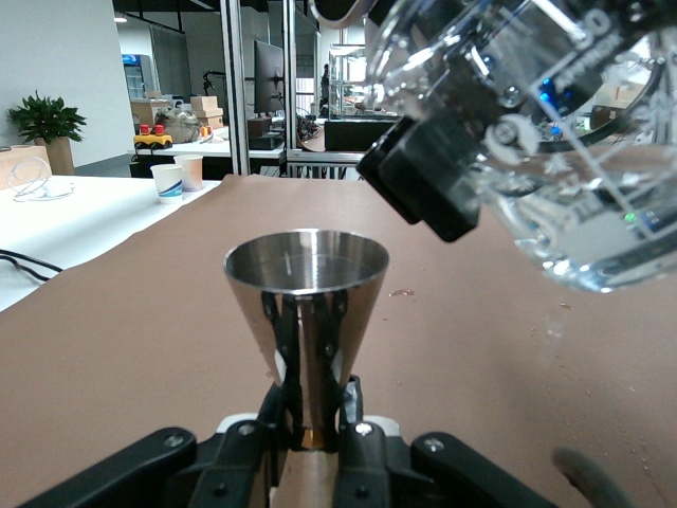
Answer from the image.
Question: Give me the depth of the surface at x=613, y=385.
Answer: In this image, the depth of the surface at x=613, y=385 is roughly 37.1 cm.

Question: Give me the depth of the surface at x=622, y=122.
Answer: In this image, the depth of the surface at x=622, y=122 is roughly 12.8 cm.

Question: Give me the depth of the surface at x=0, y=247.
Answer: In this image, the depth of the surface at x=0, y=247 is roughly 69.4 cm.

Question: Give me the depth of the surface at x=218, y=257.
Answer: In this image, the depth of the surface at x=218, y=257 is roughly 64.3 cm.

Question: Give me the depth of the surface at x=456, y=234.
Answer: In this image, the depth of the surface at x=456, y=234 is roughly 17.2 cm.

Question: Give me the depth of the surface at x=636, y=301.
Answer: In this image, the depth of the surface at x=636, y=301 is roughly 52.7 cm.

